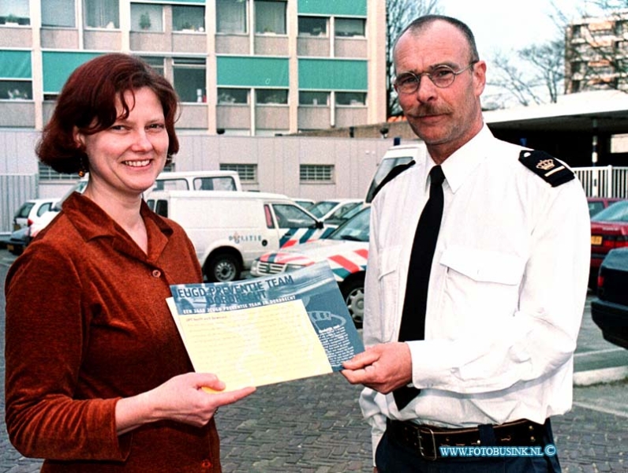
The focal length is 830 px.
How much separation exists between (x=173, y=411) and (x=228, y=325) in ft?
0.80

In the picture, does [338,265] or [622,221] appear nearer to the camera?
[338,265]

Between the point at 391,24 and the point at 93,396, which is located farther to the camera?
the point at 391,24

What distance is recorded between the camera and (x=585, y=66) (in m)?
38.7

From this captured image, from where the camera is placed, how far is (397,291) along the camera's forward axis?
256 centimetres

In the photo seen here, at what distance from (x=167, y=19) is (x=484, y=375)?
37.1m

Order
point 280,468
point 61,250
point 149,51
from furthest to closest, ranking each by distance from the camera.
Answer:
1. point 149,51
2. point 280,468
3. point 61,250

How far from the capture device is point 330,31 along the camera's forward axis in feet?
131

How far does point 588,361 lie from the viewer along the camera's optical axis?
876 centimetres

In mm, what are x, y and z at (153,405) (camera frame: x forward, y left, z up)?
(1900, 369, -389)

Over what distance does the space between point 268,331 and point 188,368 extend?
12.6 inches

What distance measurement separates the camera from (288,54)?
39.6m

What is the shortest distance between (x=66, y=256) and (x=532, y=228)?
1.26m

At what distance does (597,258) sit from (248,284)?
12605mm

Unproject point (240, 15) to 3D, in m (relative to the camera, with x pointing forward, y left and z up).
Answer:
(38.47, 3.43, 10.29)

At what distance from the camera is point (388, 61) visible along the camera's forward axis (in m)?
45.1

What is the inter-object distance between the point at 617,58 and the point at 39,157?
33.9 meters

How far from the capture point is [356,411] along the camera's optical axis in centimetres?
696

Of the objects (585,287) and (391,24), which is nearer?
(585,287)

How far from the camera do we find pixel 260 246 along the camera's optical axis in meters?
16.4

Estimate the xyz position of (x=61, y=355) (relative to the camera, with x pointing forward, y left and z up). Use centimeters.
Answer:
(197, 60, -28)

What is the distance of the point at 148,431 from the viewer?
217cm

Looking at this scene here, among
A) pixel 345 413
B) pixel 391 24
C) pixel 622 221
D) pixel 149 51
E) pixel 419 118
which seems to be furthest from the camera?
pixel 391 24
